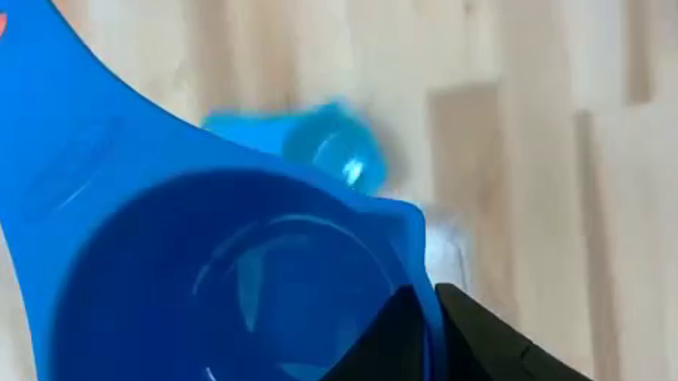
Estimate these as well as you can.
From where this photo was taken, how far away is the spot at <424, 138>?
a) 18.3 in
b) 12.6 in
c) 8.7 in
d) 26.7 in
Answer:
b
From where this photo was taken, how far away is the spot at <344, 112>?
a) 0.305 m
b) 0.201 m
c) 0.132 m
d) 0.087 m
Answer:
a
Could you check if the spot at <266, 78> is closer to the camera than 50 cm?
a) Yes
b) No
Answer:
a
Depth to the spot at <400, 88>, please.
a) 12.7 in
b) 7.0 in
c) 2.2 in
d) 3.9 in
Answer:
a
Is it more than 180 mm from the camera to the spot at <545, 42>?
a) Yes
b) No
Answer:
a
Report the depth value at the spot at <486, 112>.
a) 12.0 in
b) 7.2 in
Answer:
a
